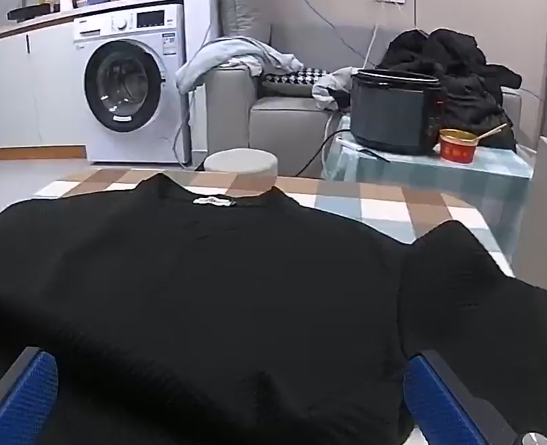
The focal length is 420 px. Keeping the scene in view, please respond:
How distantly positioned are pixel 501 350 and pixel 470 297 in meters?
0.073

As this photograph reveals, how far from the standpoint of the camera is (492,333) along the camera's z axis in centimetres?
32.0

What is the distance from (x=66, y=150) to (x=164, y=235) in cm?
258.8

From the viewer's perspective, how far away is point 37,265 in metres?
0.406

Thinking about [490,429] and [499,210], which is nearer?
[490,429]

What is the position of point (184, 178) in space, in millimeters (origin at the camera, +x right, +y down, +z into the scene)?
(-154, -77, 712)

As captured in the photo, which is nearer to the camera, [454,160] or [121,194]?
[121,194]

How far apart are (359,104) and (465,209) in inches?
29.02

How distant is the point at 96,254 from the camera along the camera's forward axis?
0.435 metres

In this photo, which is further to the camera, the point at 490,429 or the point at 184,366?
the point at 184,366

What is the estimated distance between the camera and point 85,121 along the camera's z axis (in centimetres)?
247.6

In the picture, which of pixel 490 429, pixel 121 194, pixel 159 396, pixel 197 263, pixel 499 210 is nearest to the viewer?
pixel 490 429

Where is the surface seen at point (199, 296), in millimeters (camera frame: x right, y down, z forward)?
(-68, 69, 380)

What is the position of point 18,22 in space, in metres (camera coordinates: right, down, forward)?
(-1.894, -1.564, 2.471)

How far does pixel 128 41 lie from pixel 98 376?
88.88 inches

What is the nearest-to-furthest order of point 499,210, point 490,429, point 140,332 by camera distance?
point 490,429 → point 140,332 → point 499,210

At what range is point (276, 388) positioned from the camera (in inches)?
10.29

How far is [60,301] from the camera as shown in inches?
13.84

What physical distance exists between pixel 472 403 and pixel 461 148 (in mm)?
1215

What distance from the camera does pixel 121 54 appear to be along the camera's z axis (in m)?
2.145

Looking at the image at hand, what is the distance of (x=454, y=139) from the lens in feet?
3.789

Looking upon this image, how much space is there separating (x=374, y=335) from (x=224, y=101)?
1.769m

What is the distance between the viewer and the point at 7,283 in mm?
368
